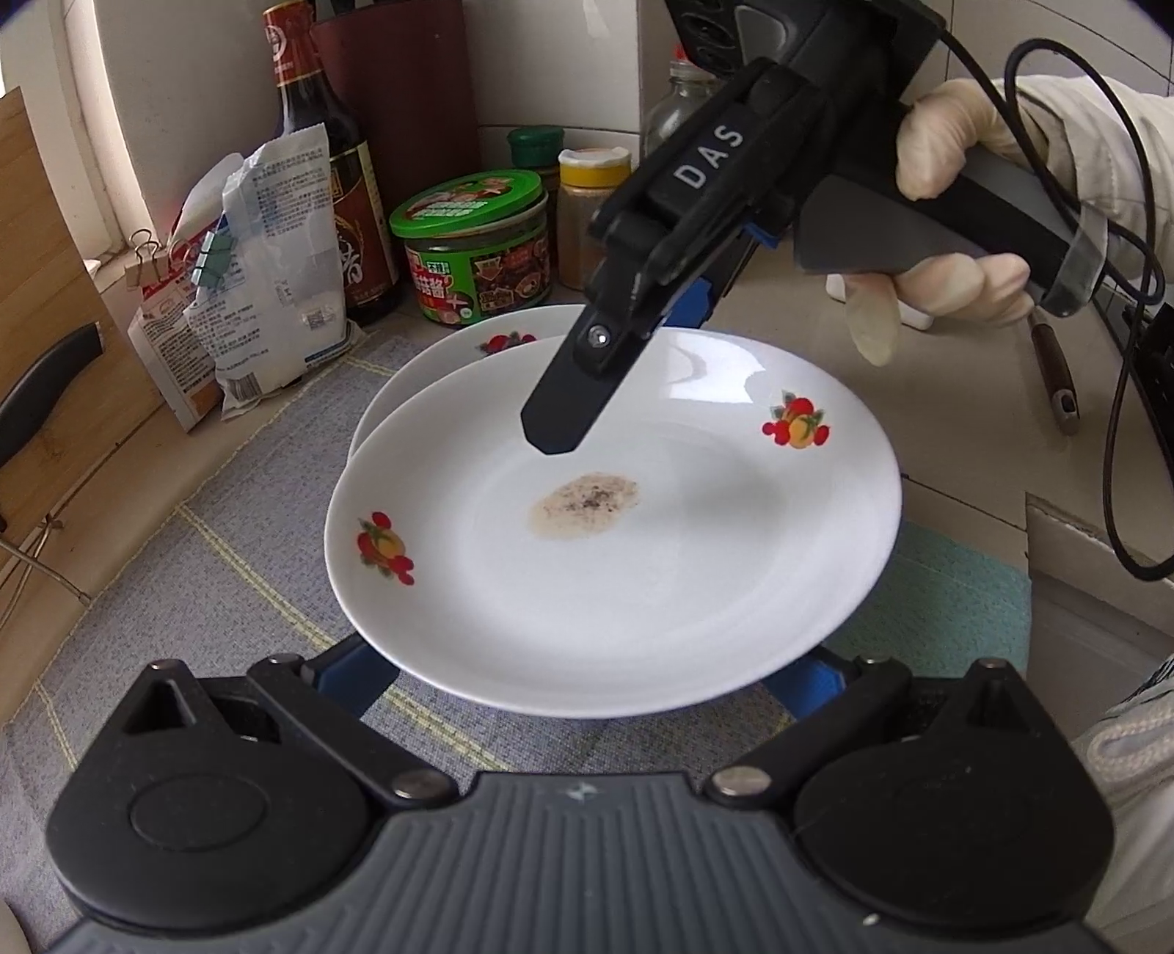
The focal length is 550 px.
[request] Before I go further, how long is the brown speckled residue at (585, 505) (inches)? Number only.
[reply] 1.5
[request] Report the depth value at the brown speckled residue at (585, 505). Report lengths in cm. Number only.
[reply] 18.1
